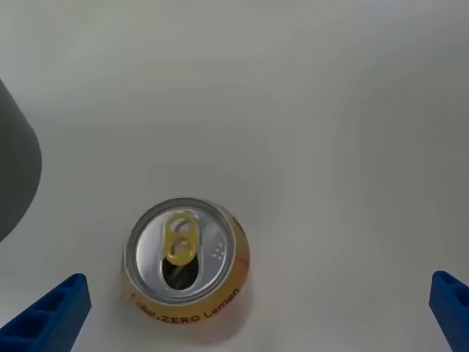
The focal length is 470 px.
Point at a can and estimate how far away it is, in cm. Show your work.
Location: (176, 260)
Edges: (186, 198), (186, 323)
Span in pixels = 323 - 198 = 125 px
Real span ≈ 6.1 cm
Depth = focal length · real span / span in pixels = 470 · 6.1 / 125 = 22.9 cm
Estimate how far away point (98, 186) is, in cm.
38.1
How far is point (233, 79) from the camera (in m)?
0.43
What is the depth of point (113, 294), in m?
0.34
